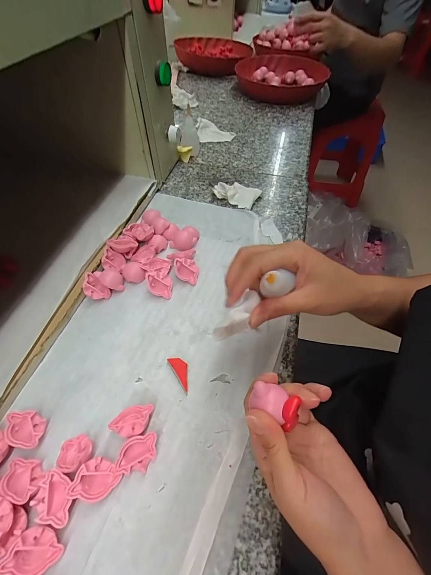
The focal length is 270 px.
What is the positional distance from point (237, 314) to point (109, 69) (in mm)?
366

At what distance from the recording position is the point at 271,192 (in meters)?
0.47

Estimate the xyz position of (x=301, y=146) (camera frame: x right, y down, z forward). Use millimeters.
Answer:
(186, -305, 590)

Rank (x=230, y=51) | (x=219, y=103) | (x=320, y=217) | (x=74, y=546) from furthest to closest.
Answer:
(x=320, y=217), (x=230, y=51), (x=219, y=103), (x=74, y=546)

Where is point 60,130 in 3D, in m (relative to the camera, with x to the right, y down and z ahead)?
(-0.259, -0.261, 0.454)

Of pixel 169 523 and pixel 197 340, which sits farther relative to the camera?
pixel 197 340

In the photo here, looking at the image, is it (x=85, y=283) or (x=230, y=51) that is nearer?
(x=85, y=283)

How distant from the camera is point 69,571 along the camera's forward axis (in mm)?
190

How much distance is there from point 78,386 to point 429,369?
306 millimetres

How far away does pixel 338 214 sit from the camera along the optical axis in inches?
50.32

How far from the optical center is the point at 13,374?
0.25m

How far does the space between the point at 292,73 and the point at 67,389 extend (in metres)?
0.95

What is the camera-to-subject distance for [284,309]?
211mm

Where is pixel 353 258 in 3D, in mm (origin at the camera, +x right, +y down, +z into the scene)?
(586, -123, 1156)

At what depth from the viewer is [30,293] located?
0.31 m

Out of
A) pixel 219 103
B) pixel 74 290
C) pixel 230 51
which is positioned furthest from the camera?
pixel 230 51

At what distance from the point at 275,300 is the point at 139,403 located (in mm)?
161

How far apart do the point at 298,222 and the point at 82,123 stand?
0.38 meters

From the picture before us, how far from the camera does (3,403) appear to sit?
247 millimetres

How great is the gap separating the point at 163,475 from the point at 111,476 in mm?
40

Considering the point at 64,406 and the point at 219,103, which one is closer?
the point at 64,406

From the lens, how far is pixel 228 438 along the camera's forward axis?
0.787 ft

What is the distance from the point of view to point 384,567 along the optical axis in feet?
0.52
